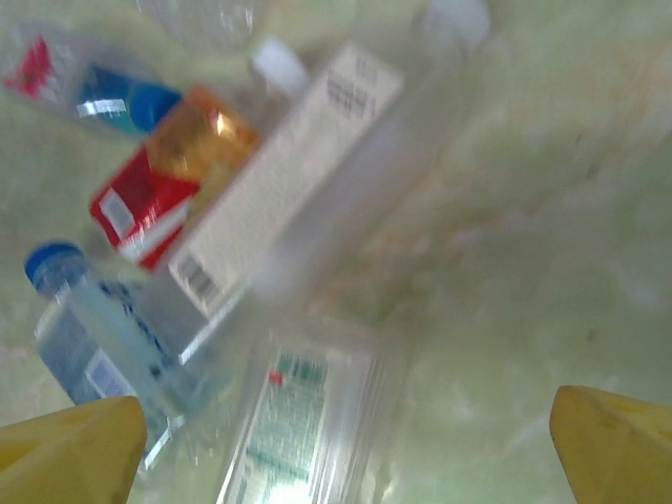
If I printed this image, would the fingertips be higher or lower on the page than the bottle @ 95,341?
The fingertips are lower in the image.
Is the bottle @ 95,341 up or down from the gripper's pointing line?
Go down.
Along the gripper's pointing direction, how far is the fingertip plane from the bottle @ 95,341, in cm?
Around 8.8 centimeters forward.
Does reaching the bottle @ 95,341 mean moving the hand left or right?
Hmm, left.
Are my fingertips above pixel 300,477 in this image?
Yes.
